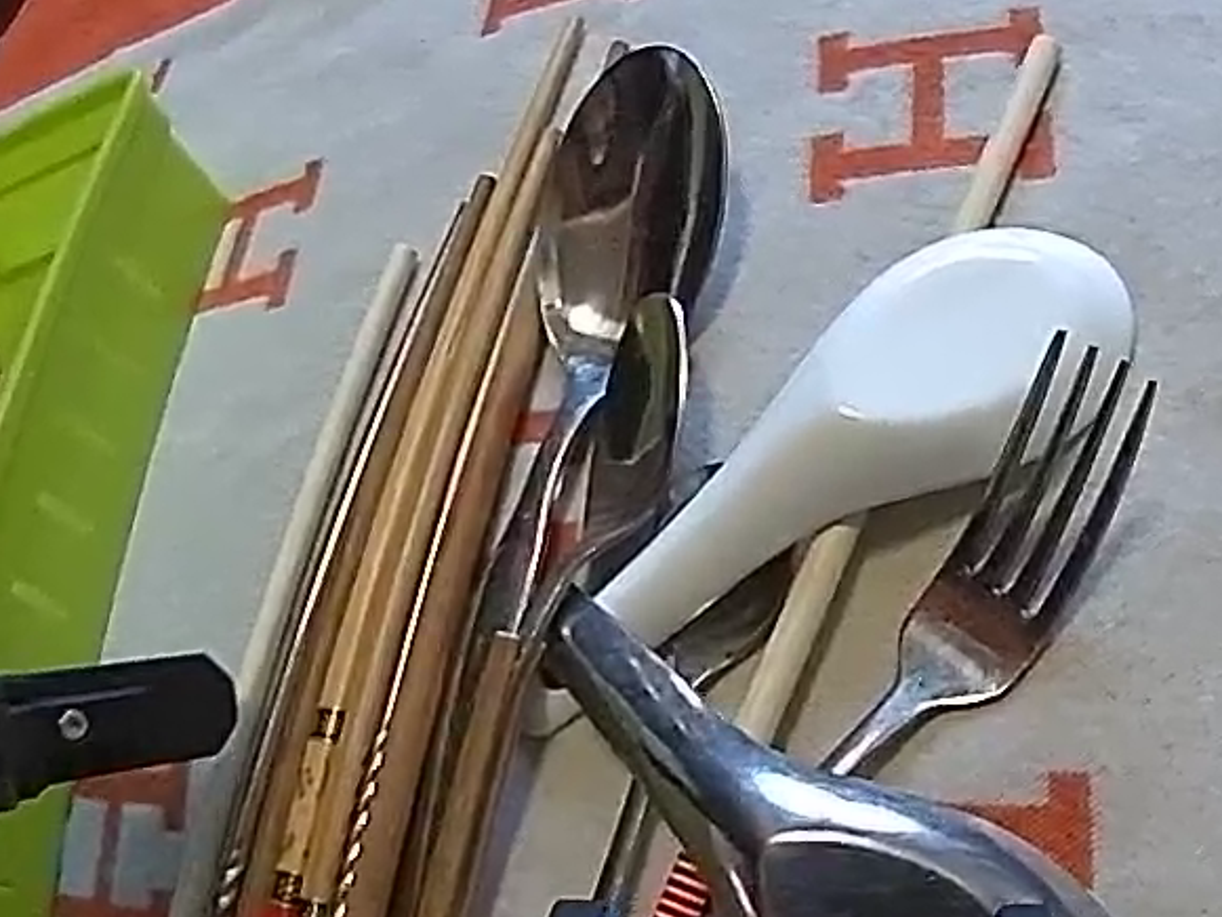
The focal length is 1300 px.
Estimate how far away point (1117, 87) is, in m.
0.213
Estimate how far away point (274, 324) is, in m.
0.273
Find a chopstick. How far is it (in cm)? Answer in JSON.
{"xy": [817, 587], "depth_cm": 19.3}
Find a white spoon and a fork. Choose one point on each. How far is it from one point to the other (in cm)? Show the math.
White spoon: at (909, 390), depth: about 18.7 cm
Fork: at (1014, 568), depth: about 18.8 cm
Difference in the image plane: about 3.0 cm
Depth difference = 18.8 - 18.7 = 0.1 cm
Distance = sqrt(difference in the image plane^2 + depth difference^2) = sqrt(3.0^2 + 0.1^2) = 3.0 cm
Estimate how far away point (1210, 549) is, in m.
0.181
